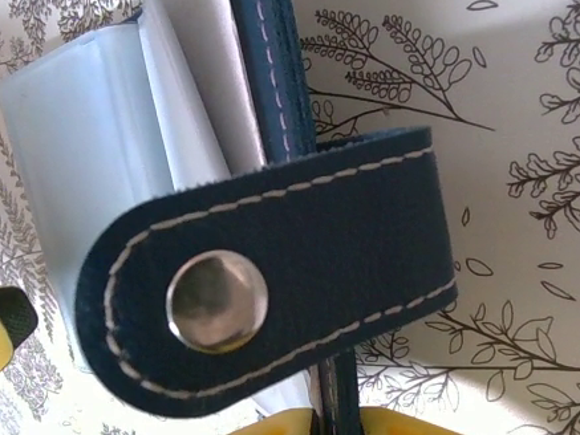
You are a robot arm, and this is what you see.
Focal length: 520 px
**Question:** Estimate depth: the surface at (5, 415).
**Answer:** Its depth is about 30.6 cm.

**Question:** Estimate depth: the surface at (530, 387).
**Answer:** Its depth is about 9.1 cm.

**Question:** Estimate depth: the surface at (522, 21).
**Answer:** Its depth is about 7.9 cm.

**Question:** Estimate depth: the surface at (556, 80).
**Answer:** Its depth is about 7.7 cm.

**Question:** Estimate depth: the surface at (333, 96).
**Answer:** Its depth is about 10.6 cm.

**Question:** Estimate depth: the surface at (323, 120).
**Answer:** Its depth is about 10.9 cm.

